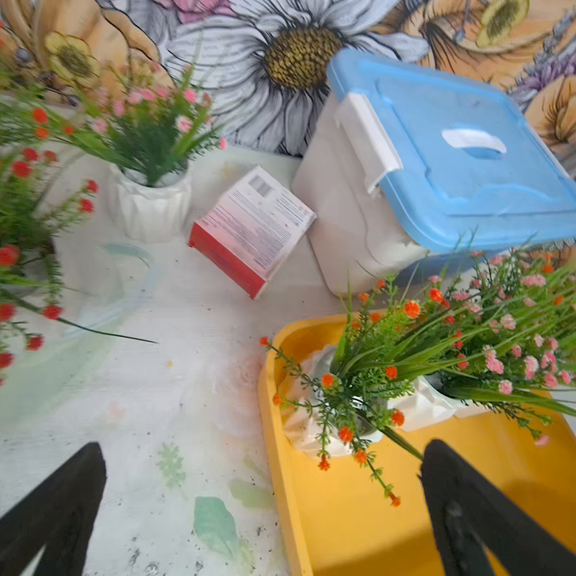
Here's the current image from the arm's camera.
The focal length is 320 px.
Input: If the camera pans left, will the blue lid drift toward the middle of the frame?
Output: No.
Input: One statement says the potted gypsophila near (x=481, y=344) is right of the image centre; another says it is left. Which should be accepted, the second or the first?
Output: The first.
Input: Should the camera swing right or left to bring the potted gypsophila toward the centre of the view?
Output: Right.
Input: To put the blue lid dead centre, is aiming the camera a bit more to the right the correct fix?
Output: Yes.
